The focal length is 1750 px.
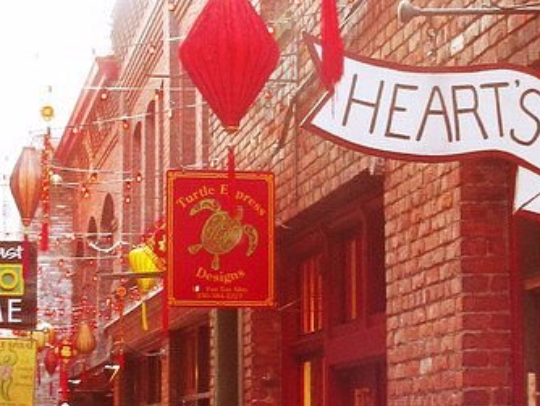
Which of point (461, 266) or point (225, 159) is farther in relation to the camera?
point (225, 159)

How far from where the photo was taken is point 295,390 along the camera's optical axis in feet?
40.9

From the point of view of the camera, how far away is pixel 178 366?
18.3 meters

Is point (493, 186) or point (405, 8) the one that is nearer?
point (405, 8)

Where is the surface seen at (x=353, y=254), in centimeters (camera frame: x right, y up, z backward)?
(52, -32, -1086)

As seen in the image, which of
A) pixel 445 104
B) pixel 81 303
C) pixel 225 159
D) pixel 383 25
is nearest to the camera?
pixel 445 104

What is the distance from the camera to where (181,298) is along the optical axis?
37.3ft

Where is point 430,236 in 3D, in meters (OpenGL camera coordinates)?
(0.75, -0.16, -8.16)

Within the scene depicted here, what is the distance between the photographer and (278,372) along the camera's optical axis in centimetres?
1263

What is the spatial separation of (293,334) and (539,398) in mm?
5168

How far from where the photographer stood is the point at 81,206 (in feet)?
102

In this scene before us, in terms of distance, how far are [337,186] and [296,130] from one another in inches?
57.5

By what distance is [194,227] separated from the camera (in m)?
11.5

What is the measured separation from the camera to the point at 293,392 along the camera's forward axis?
1248cm

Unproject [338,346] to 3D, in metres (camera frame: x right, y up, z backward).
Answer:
(0.43, -0.89, -10.89)

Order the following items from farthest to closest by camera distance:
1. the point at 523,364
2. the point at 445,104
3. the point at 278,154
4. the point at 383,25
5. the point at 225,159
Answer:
the point at 225,159 → the point at 278,154 → the point at 383,25 → the point at 523,364 → the point at 445,104

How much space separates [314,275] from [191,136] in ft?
20.8

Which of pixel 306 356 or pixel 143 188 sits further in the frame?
pixel 143 188

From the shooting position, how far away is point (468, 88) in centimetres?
529

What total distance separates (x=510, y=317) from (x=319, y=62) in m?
2.74

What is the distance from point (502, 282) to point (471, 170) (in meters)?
0.51

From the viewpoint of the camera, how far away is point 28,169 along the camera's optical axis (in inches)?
565

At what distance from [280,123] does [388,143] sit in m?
6.71
